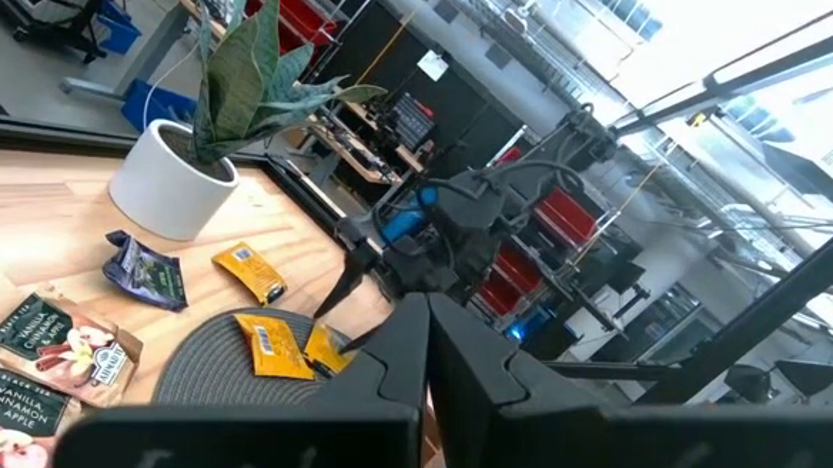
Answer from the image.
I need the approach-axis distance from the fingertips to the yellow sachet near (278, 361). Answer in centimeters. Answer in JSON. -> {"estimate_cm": 23.9}
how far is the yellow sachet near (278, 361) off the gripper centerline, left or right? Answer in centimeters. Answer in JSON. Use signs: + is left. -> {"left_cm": 10.3}
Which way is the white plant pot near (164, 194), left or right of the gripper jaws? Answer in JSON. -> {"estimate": "left"}
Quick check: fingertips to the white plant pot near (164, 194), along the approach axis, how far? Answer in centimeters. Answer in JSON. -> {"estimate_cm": 30.0}
